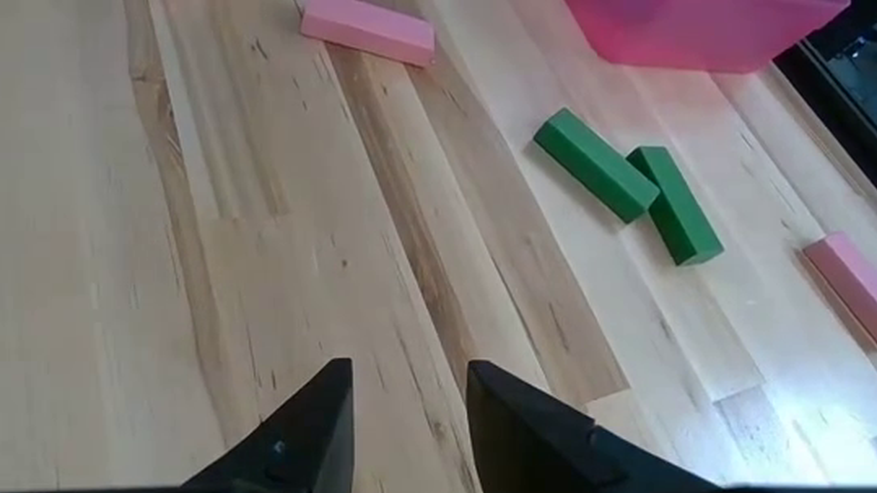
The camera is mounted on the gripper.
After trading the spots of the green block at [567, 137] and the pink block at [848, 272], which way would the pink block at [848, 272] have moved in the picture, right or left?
left
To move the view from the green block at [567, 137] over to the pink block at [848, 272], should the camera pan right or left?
right
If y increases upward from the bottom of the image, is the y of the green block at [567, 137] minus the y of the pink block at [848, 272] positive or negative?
positive
